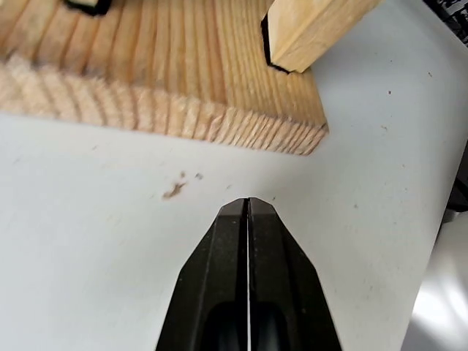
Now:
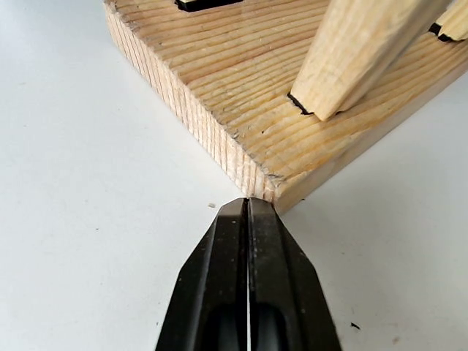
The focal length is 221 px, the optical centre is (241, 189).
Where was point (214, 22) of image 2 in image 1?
out of view
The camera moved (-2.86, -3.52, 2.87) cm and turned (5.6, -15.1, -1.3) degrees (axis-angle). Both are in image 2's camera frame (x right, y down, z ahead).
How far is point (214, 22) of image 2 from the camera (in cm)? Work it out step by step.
Match in image 1: out of view, so can't triangulate
Depth by eye ≈ 12.4 cm
